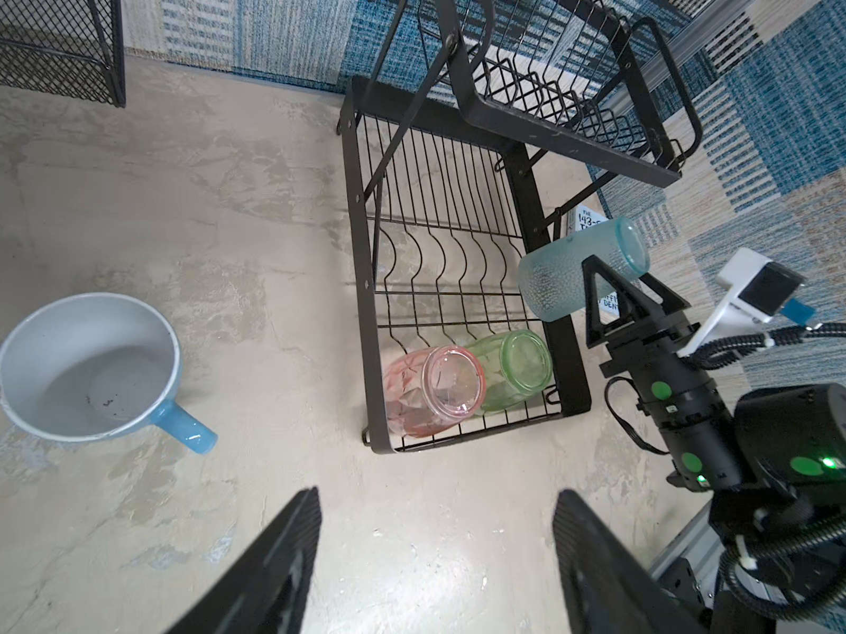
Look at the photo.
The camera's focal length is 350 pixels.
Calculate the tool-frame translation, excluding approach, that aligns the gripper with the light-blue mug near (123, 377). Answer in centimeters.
left: 25.8 cm / down: 9.0 cm
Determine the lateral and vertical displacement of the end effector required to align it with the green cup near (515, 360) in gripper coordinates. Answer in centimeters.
right: 7.4 cm / down: 11.4 cm
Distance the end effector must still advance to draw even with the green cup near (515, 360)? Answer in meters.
about 0.230 m
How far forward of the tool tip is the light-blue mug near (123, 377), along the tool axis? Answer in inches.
about 6.8 in
